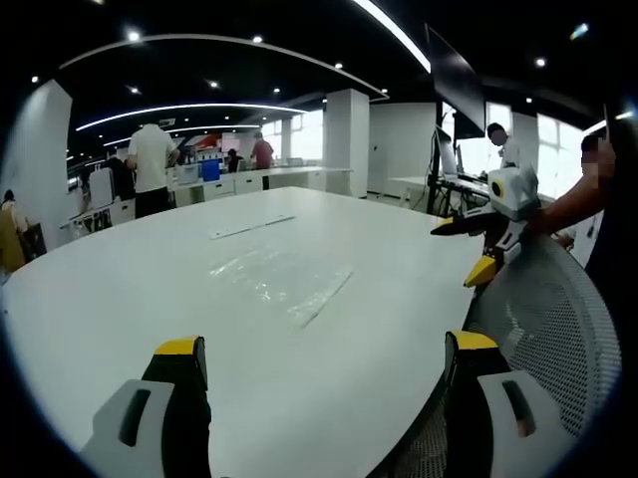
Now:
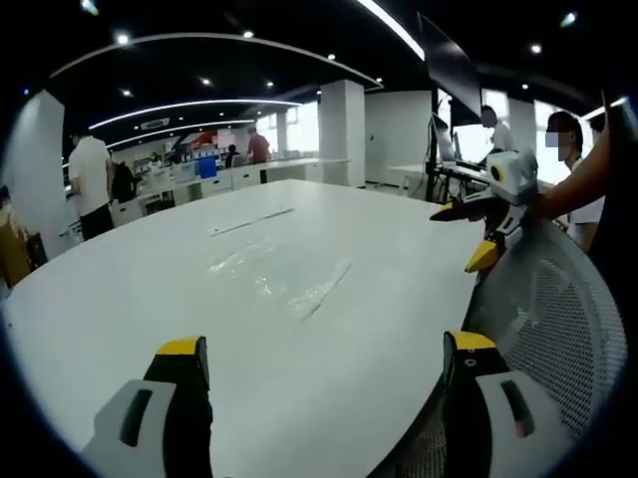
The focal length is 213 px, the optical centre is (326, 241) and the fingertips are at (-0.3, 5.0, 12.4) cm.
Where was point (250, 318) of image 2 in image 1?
[249, 322]
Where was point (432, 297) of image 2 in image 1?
[429, 309]
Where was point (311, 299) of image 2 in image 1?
[310, 307]
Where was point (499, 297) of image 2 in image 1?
[496, 310]
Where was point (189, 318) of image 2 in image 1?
[188, 318]
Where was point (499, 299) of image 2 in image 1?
[496, 312]
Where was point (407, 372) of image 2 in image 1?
[403, 380]
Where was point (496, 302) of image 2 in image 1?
[493, 315]
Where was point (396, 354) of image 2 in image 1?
[393, 362]
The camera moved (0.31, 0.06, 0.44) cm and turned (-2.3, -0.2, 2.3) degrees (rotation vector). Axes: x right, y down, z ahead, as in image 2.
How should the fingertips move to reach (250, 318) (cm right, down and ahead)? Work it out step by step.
In image 1: (249, 322)
Lens distortion: small
Without the rotation = (249, 322) rotated by (2.3, 0.2, -2.3) degrees = (254, 315)
Shift in x = 254 − 250 = 4 px, too small to triangulate
Depth ≈ 26.2 cm
Right of the camera ≈ -10.2 cm
Down from the camera ≈ 10.3 cm
From the fingertips = (right, down, depth) − fingertips = (-10.2, 10.3, 26.2) − (-0.3, 5.0, 12.4) = (-9.9, 5.3, 13.8) cm
Would the fingertips close on that exact spot? no
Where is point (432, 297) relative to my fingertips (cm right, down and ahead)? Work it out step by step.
In image 1: (429, 309)
Lens distortion: too large to triangulate
Depth ≈ 28.8 cm
Right of the camera ≈ 16.2 cm
Down from the camera ≈ 8.4 cm
From the fingertips = (right, down, depth) − fingertips = (16.2, 8.4, 28.8) − (-0.3, 5.0, 12.4) = (16.5, 3.4, 16.4) cm
Would the fingertips close on that exact spot? no
